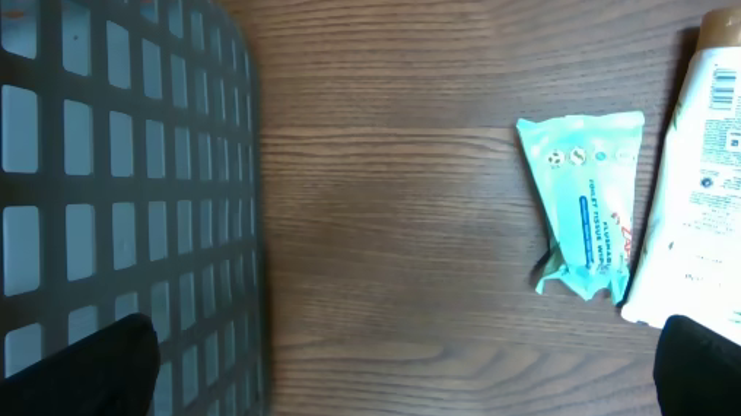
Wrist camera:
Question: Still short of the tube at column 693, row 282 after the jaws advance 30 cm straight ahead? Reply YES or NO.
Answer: NO

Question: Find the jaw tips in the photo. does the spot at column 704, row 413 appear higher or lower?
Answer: lower

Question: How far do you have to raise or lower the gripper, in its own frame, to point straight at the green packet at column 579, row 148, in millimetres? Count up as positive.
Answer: -51

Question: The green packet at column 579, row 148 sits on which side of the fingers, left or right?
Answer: right

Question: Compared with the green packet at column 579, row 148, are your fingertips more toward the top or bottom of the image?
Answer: bottom

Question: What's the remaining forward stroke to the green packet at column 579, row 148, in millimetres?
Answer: 220

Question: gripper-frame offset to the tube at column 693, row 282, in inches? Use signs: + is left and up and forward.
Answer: (-7.6, -4.9, 6.8)

